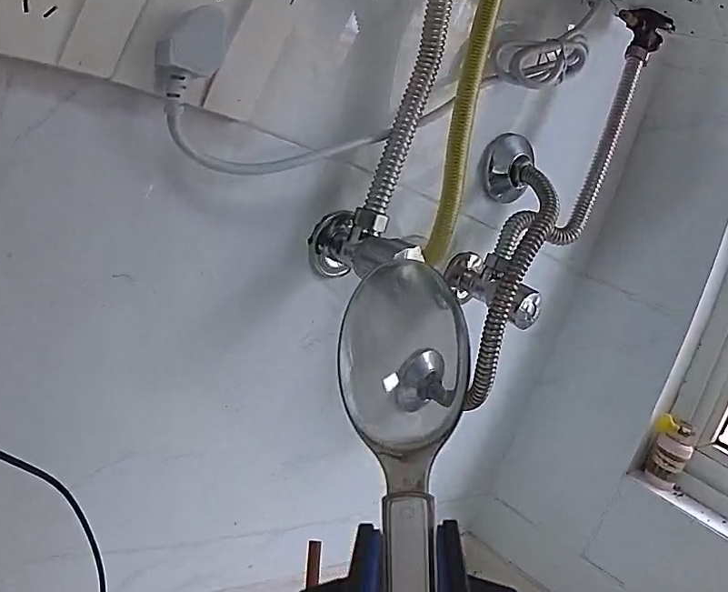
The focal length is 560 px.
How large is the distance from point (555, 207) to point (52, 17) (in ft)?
1.220

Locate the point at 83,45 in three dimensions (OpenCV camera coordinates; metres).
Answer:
(-0.142, -0.133, 0.238)

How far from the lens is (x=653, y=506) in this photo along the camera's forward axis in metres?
0.524

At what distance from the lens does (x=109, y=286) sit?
300 mm

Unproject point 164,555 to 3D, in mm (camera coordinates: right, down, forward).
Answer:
(-160, 192, 379)

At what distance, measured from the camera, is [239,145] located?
32.2 centimetres

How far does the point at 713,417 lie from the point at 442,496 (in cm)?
34.4

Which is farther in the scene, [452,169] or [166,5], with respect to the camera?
[452,169]

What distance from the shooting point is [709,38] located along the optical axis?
0.427m

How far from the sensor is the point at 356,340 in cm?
14.2

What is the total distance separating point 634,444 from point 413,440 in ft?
1.750

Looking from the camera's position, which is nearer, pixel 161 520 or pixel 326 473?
pixel 161 520

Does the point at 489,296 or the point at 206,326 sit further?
the point at 489,296

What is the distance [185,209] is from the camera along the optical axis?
12.45 inches

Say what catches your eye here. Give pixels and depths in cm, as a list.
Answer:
- shiny silver spoon [405,382]: 13.4 cm

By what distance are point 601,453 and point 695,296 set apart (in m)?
0.213

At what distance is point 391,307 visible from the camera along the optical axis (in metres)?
0.146

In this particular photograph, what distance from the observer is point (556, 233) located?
469 mm
